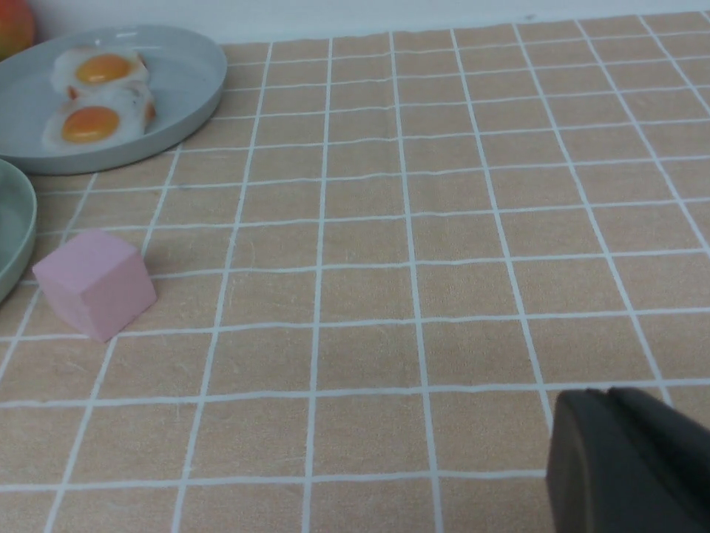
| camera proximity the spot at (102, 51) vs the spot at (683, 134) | the spot at (683, 134) |
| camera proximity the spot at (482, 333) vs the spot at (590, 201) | the spot at (482, 333) |
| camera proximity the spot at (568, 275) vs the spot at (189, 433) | the spot at (189, 433) |
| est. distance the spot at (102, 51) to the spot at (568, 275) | 0.400 meters |
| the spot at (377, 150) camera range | 0.420 meters |
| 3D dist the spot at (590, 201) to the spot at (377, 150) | 0.129 meters |
